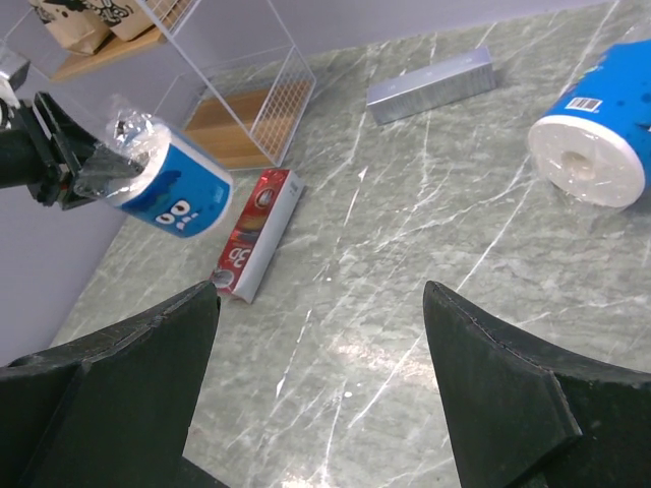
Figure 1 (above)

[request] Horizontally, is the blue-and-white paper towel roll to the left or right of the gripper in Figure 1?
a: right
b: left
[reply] b
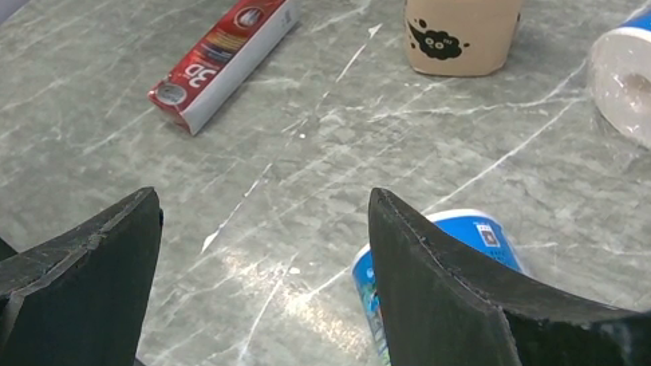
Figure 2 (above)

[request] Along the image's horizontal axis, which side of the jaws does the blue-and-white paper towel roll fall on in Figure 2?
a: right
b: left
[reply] a
